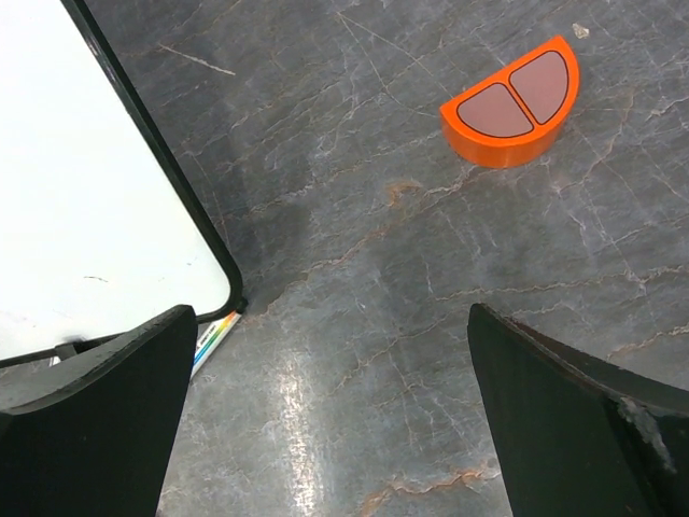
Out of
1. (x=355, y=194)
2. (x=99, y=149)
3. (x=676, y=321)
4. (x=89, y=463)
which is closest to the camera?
(x=89, y=463)

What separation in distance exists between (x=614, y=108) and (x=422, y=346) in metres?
0.153

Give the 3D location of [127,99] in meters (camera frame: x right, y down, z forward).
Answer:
(-0.083, -0.061, 0.177)

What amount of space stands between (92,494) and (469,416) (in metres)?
0.183

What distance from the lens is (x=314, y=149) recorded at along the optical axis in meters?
0.272

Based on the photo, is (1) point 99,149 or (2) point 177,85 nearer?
(1) point 99,149

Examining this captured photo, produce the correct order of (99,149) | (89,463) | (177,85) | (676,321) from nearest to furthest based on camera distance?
(89,463)
(99,149)
(676,321)
(177,85)

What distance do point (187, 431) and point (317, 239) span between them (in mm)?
133

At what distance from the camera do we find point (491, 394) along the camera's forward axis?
12.9cm

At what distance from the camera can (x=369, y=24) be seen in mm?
275

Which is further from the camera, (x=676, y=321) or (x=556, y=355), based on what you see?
(x=676, y=321)

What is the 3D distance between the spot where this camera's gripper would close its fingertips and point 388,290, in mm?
102

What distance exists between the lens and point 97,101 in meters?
0.179

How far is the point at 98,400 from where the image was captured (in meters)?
0.087

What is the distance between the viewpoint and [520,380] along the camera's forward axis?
0.110m

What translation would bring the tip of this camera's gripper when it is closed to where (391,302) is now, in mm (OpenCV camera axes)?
(28, 5, 97)

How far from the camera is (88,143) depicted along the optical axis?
0.189m

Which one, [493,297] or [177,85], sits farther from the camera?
[177,85]

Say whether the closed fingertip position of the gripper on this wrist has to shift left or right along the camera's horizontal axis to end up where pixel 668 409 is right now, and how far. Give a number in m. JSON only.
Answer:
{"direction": "right", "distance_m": 0.050}

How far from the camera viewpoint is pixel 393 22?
0.271 metres

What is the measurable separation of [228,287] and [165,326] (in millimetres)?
110

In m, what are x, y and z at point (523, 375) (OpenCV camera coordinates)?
(0.041, 0.027, 0.108)

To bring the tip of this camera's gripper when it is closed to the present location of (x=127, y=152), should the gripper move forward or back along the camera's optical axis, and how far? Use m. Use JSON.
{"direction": "forward", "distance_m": 0.041}

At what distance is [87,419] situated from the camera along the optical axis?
3.29 inches

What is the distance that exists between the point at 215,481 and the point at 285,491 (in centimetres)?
4.2

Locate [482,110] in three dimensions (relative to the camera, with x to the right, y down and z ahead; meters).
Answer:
(0.064, -0.069, 0.217)

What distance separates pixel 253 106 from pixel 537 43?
165 mm
